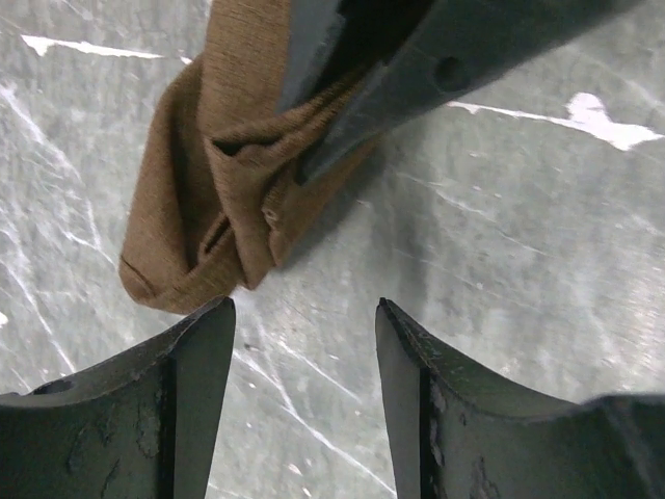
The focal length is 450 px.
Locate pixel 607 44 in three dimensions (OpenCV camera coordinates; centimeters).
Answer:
(10.3, -7.7, 16.9)

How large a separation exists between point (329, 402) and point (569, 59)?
0.598ft

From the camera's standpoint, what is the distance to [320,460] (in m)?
0.228

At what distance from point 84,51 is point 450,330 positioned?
245mm

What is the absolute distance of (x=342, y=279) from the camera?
21.3 centimetres

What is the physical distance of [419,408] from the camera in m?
0.082

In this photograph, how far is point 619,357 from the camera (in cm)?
18.0

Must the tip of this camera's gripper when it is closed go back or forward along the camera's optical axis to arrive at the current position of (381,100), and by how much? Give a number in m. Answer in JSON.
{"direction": "back", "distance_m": 0.040}

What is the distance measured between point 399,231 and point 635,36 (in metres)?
0.113

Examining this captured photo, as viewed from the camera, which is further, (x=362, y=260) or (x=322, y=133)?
(x=362, y=260)

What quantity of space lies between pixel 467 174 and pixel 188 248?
123 millimetres

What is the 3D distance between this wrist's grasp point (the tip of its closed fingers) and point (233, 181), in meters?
0.047

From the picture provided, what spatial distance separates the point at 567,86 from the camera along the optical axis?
0.175 m

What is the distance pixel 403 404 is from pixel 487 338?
110 millimetres

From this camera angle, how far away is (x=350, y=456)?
0.729ft

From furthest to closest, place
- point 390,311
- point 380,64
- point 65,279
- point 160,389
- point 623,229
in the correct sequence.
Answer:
point 65,279 → point 623,229 → point 390,311 → point 380,64 → point 160,389

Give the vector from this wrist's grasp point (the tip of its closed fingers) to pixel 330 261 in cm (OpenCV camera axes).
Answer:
(0.9, -1.3, 6.5)

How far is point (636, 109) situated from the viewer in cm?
16.9

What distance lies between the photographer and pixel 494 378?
0.083 metres

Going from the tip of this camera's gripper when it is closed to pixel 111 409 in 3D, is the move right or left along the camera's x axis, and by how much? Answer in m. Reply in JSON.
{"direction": "left", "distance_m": 0.022}

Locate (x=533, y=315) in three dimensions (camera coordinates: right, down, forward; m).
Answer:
(0.084, 0.028, 0.188)

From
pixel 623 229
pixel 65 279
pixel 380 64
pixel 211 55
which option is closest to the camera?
pixel 380 64

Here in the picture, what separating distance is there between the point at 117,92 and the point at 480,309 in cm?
21.8

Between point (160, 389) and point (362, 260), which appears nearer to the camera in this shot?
point (160, 389)

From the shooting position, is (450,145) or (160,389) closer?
(160,389)

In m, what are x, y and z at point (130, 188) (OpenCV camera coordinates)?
(-0.112, -0.034, 0.246)

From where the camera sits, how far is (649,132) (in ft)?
0.551
